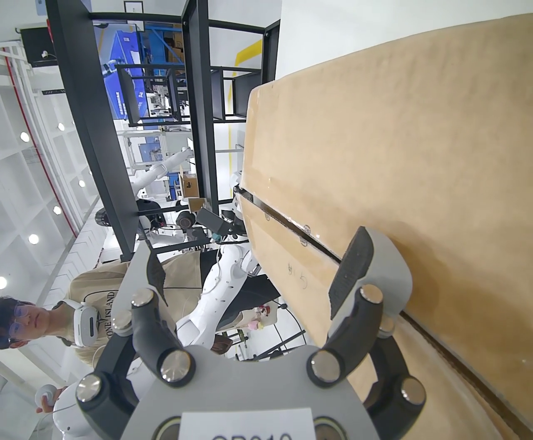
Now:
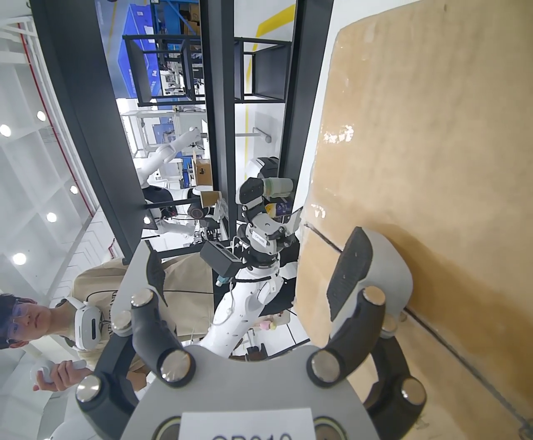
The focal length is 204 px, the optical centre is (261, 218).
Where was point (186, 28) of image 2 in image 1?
[171, 55]
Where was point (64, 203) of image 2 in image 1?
[47, 224]
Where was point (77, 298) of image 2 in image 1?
[74, 300]
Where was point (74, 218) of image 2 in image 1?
[57, 239]
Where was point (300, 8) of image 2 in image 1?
[266, 43]
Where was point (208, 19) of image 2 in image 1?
[192, 56]
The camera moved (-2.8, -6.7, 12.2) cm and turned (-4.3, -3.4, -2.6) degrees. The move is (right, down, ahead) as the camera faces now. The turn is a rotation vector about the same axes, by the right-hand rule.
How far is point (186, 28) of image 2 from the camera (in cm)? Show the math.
Match in image 1: (171, 55)
Lens distortion: too large to triangulate
Depth ≈ 254.0 cm
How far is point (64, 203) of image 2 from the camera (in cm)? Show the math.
Match in image 1: (47, 224)
Lens distortion: too large to triangulate
Depth ≈ 418.4 cm
